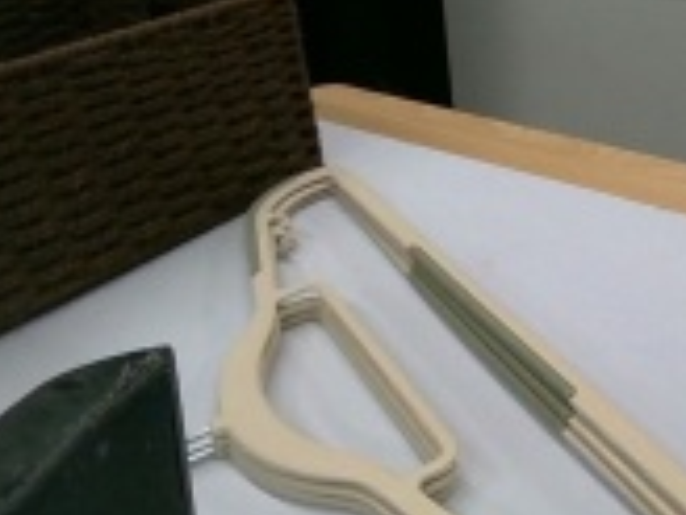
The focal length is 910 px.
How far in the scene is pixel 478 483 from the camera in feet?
1.10

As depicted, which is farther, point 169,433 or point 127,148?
point 127,148

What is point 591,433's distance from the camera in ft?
1.12

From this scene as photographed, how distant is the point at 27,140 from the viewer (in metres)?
0.48

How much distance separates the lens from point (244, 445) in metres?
0.37

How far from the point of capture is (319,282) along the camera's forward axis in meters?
0.47

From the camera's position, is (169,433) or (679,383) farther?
(679,383)

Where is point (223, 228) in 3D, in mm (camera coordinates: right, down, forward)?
(-66, -16, 564)

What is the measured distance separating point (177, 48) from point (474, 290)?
0.21 m

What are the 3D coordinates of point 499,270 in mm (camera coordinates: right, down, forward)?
(82, 6, 466)

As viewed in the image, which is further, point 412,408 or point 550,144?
point 550,144

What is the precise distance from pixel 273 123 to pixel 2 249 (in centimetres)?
16.8

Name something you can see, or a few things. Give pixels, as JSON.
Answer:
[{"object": "hangers", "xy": [491, 332]}]

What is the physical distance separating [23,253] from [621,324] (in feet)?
0.98

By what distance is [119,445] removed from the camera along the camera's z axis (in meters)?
0.09

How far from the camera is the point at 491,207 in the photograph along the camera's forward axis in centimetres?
52.6

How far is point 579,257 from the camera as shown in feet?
1.52

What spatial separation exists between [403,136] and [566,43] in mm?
1100
